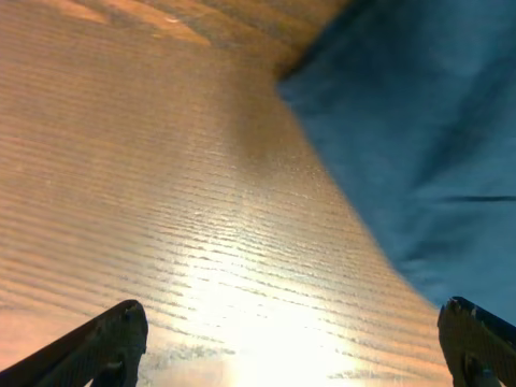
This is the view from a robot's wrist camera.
I need to move sideways to line up with the navy cloth at (459, 98), and the move is 4.0 inches right.
Along the tool axis, the navy cloth at (459, 98) sits beyond the tool tip by 5.7 inches.
